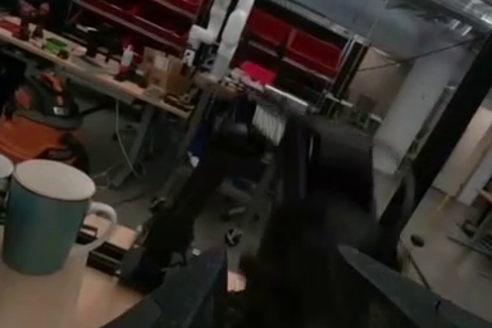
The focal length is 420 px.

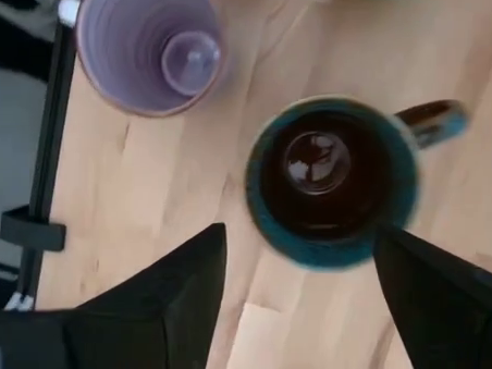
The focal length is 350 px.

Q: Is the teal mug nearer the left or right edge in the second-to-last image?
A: left
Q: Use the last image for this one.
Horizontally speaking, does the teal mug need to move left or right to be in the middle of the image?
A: left
